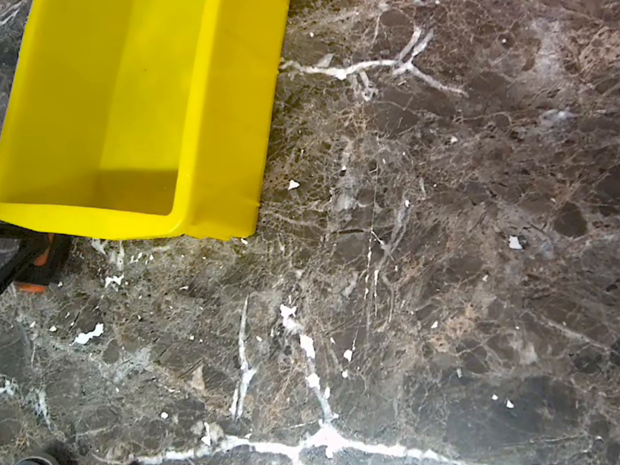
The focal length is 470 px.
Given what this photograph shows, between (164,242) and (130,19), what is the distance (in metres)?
0.174

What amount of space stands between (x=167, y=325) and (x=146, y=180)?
3.99 inches

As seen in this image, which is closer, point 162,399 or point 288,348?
point 288,348

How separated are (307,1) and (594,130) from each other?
0.213m

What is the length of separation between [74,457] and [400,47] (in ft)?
1.192

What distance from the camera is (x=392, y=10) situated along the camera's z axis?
0.301m

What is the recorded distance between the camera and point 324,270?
29.8 centimetres

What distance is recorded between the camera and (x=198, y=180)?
26.1cm

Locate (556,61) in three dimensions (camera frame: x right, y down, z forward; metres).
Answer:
(0.138, -0.090, 0.243)

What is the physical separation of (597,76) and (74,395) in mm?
416

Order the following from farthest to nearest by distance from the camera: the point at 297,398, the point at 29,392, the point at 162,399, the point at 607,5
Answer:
the point at 29,392 > the point at 162,399 > the point at 297,398 > the point at 607,5

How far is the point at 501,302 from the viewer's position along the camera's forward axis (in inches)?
9.46

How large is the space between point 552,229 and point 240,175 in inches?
7.36

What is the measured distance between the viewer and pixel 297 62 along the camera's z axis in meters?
0.333

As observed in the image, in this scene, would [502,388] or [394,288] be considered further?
[394,288]

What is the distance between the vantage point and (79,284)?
40.8 cm

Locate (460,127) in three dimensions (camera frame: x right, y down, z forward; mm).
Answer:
(90, -58, 266)

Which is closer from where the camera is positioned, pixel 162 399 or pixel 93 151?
pixel 162 399

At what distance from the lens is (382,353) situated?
0.271m

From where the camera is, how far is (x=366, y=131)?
0.978 feet

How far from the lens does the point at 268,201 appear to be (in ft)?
1.078

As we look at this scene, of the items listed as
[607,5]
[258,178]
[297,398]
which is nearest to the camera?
[607,5]

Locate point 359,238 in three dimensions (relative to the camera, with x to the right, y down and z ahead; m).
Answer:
(0.032, 0.003, 0.289)
